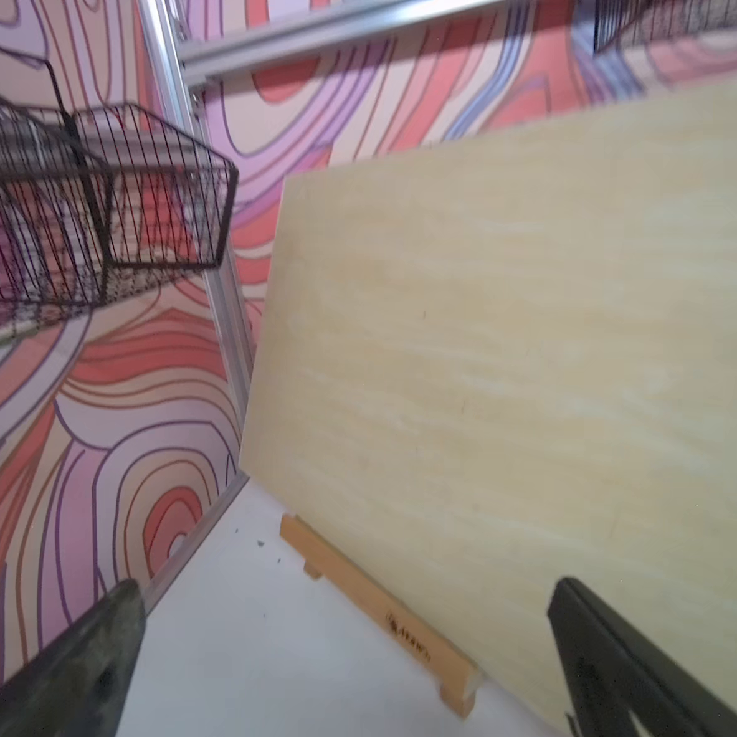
<question>How far should I advance the hand so its fingertips are level with the board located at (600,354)? Answer in cm. Leave out the unit.</question>
<answer>12.7</answer>
<question>In the end effector's frame, what displacement reaches the small wooden easel? Answer in cm.</question>
<answer>right 6.5, down 17.0, forward 7.8</answer>
<question>If you want to line up with the board, is it a left or a right move?</question>
<answer>right</answer>
